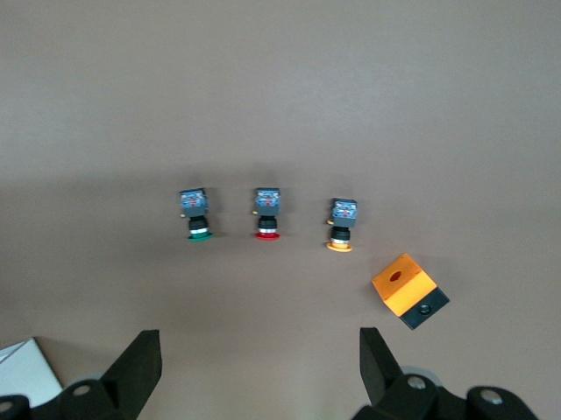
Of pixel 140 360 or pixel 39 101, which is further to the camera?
pixel 39 101

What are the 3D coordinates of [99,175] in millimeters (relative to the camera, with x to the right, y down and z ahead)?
(-284, -56, 522)

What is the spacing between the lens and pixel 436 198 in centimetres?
52.4

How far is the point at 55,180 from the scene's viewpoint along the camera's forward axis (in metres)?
0.52

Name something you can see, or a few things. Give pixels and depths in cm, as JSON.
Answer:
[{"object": "orange block", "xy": [409, 291], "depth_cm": 47.9}, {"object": "yellow button", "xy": [342, 224], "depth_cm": 50.7}]

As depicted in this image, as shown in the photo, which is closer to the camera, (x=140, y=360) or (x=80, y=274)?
(x=140, y=360)

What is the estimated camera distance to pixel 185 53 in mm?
479

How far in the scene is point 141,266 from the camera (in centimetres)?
55.6

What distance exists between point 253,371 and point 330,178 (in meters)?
0.37

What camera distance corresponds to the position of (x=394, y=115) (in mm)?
496

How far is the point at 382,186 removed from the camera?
1.711ft

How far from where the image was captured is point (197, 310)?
1.883 ft

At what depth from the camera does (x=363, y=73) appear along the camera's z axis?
0.48m

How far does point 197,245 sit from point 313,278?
19.6 centimetres

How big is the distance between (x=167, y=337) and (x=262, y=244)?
23.9 cm

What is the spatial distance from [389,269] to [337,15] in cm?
38.4

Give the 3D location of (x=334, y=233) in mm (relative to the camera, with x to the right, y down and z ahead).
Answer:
(79, 33, 518)

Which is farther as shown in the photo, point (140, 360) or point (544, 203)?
point (544, 203)
